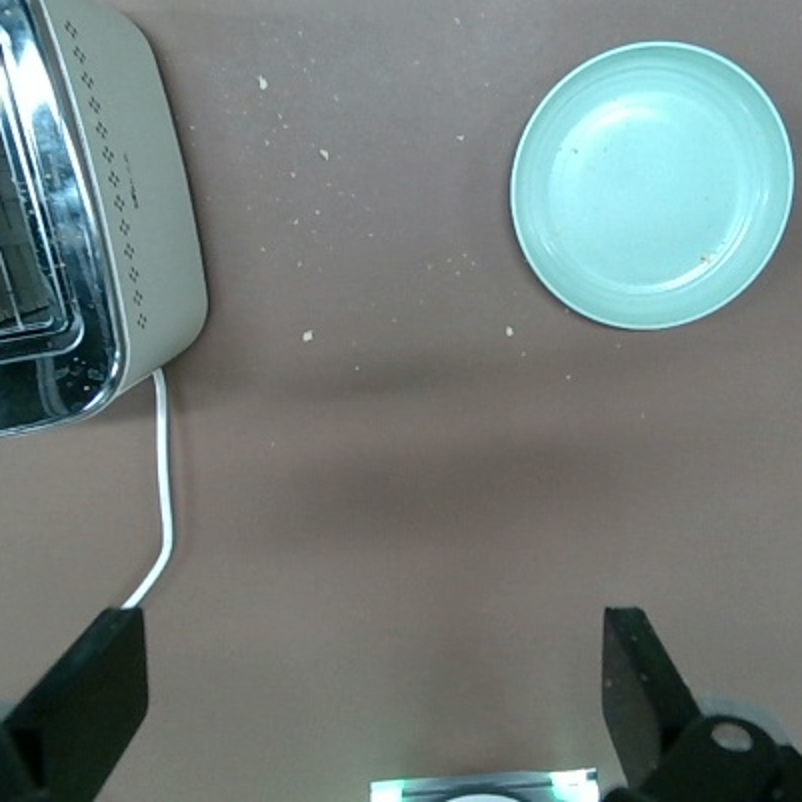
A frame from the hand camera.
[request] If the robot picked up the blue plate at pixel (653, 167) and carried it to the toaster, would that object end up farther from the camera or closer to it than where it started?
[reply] Closer
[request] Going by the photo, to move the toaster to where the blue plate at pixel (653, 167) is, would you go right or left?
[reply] Right
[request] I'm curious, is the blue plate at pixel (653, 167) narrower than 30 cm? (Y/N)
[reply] Y
